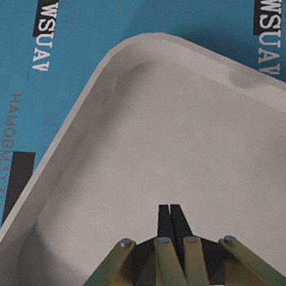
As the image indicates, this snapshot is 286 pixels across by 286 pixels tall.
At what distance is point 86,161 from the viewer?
25.3cm

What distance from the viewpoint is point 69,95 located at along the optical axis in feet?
0.893

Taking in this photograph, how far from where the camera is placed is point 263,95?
222 millimetres

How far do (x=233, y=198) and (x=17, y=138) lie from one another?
0.668 feet

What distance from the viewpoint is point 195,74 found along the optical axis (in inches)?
9.83

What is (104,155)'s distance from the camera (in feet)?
0.822

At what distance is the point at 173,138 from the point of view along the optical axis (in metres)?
0.242

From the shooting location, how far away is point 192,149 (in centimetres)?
23.7

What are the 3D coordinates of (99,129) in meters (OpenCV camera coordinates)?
(-0.039, -0.012, 0.256)

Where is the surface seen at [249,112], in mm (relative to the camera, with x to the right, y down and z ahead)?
(88, -25, 235)

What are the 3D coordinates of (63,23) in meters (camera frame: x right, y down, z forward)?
(-0.078, -0.119, 0.289)

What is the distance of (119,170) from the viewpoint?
0.806 feet

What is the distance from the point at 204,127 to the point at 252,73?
5.7cm

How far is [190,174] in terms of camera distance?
0.766ft
